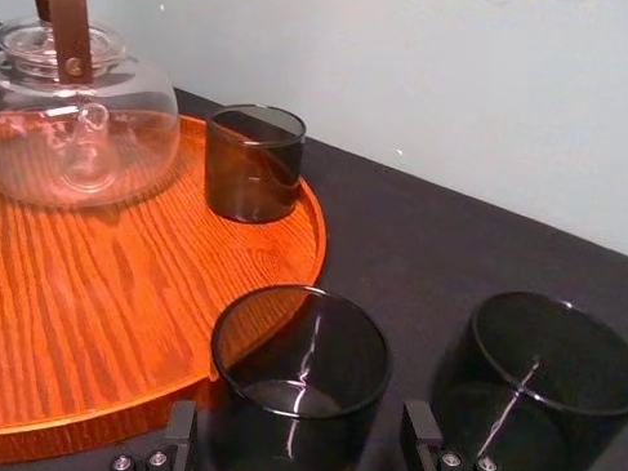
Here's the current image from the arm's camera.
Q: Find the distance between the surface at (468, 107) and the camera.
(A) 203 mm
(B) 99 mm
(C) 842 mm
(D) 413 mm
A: (D)
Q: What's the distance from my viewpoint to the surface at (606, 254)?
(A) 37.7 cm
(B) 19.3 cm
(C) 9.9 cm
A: (A)
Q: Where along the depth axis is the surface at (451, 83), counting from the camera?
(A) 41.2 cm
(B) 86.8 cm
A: (A)
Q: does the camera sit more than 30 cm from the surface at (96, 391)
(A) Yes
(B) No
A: (B)
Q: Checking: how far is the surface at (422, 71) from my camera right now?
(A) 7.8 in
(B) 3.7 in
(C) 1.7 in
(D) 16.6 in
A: (D)
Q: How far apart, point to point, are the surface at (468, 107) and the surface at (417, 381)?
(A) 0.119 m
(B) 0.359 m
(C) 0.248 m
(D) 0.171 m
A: (C)
